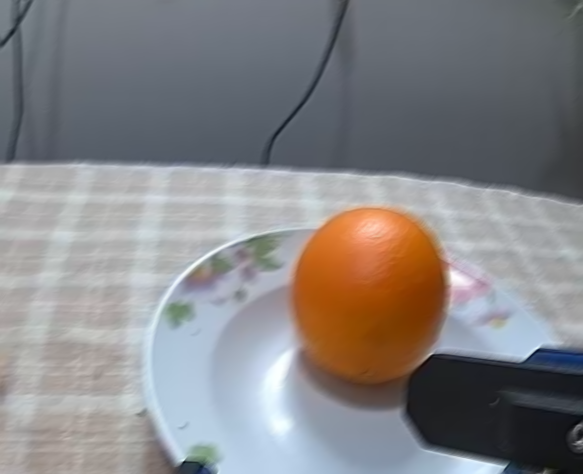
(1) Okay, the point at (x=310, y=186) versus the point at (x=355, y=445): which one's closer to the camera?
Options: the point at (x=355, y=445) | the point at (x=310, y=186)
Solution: the point at (x=355, y=445)
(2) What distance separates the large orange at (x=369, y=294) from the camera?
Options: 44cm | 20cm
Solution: 20cm
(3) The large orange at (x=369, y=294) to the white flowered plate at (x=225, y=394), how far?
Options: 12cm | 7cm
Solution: 7cm
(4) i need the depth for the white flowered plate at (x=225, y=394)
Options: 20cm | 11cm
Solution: 20cm
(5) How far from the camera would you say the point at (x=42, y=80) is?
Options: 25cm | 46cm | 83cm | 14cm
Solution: 46cm
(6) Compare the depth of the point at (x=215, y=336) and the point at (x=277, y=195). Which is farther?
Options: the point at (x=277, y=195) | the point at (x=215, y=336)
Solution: the point at (x=277, y=195)
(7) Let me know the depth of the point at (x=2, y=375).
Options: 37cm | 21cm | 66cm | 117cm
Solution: 21cm
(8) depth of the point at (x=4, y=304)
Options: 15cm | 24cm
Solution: 24cm
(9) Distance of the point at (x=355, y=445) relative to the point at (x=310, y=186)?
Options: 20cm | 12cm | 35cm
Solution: 20cm
